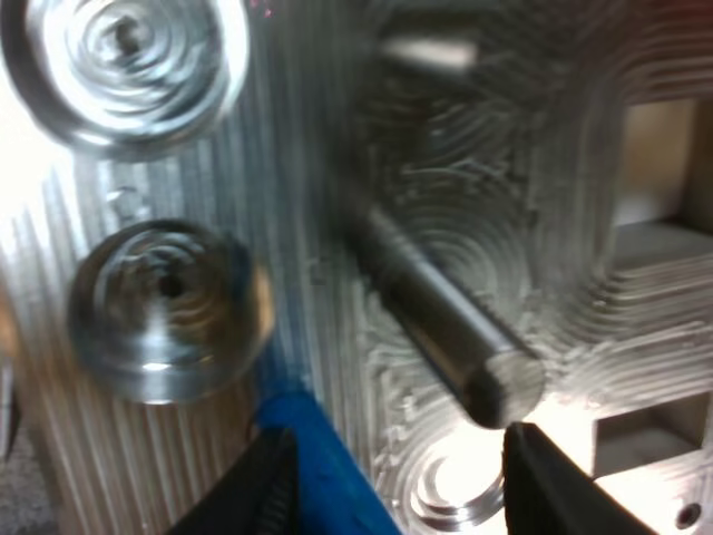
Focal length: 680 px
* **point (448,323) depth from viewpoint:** 0.13 m.
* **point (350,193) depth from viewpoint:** 0.14 m.
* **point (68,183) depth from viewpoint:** 0.13 m.
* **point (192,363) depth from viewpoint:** 0.15 m.
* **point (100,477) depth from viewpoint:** 0.15 m.
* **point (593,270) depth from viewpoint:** 0.17 m.
